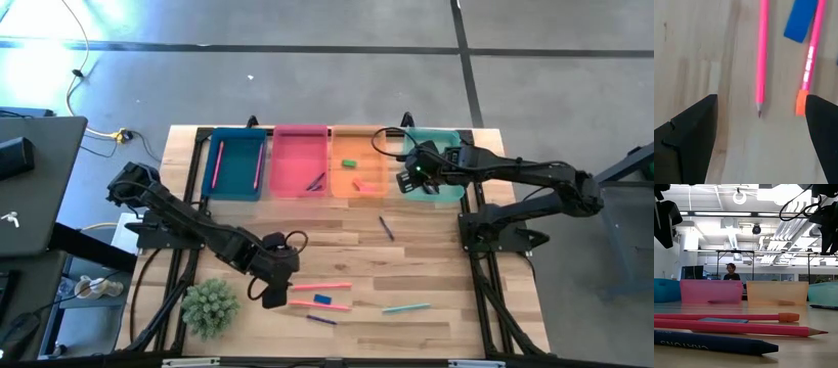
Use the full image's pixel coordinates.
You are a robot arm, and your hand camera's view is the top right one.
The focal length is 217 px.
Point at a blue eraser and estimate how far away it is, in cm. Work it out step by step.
Location: (801, 7)
Edge pixels: (790, 12), (812, 20)
Apparent size = sqrt((812 - 790)^2 + (20 - 12)^2) = 23 px
Physical size ≈ 2.4 cm
Depth = focal length * physical size / apparent size = 217 * 2.4 / 23 = 22.6 cm
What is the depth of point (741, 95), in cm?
20.8
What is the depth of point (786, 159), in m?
0.21
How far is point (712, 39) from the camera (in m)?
0.21
